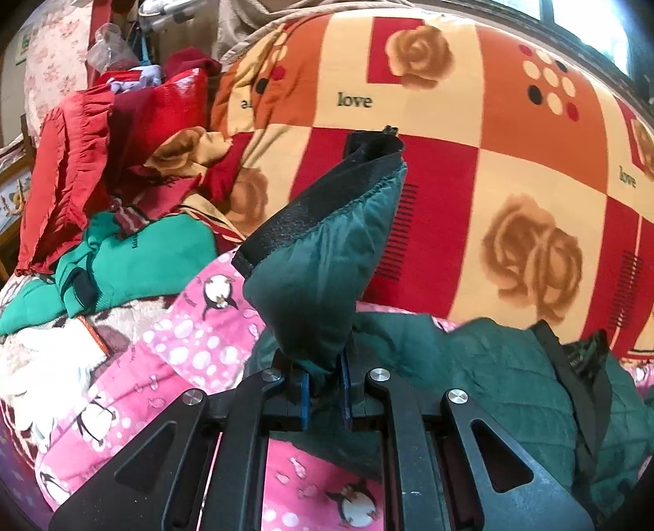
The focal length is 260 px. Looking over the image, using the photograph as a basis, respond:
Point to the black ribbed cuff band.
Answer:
[326,199]

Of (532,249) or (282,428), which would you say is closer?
(282,428)

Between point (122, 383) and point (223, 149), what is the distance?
38.1 centimetres

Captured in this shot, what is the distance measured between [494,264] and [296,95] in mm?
409

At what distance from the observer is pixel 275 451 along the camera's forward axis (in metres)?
0.19

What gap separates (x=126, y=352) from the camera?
20.0 centimetres

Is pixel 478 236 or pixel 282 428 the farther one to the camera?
pixel 478 236

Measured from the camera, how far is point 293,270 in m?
0.07

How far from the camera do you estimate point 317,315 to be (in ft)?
0.25

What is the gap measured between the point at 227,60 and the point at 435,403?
638 millimetres

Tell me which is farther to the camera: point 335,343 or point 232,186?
point 232,186

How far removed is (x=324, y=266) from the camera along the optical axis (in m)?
0.07

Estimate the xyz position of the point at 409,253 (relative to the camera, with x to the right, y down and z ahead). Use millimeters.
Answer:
(114, -16, 339)

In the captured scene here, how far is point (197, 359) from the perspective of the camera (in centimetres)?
23.2

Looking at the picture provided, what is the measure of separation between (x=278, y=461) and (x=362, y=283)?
0.21 m

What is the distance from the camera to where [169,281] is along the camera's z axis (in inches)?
10.41

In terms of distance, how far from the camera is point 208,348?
0.24 metres

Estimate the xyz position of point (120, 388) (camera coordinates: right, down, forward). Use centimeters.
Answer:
(-20.6, 12.3, 17.0)
